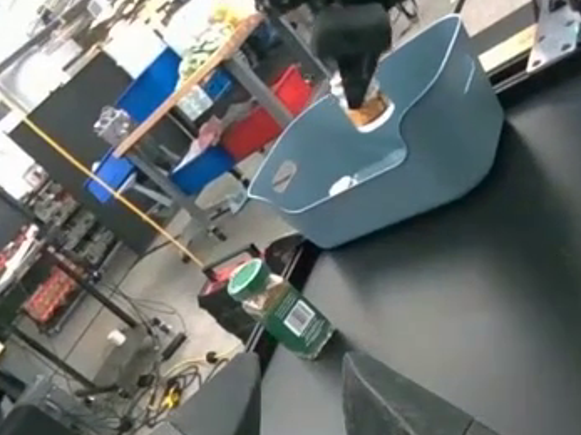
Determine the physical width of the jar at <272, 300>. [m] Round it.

approximately 0.05 meters

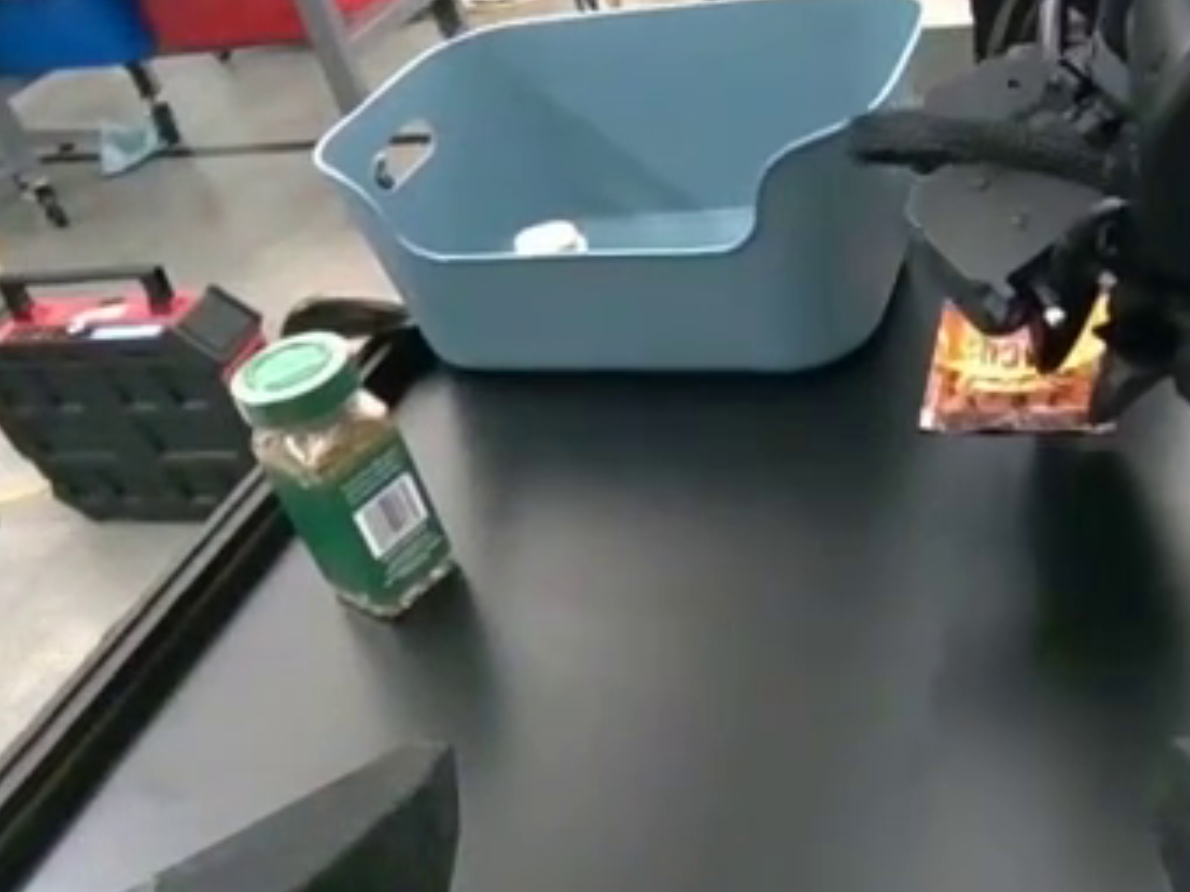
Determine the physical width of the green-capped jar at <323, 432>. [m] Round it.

approximately 0.05 meters

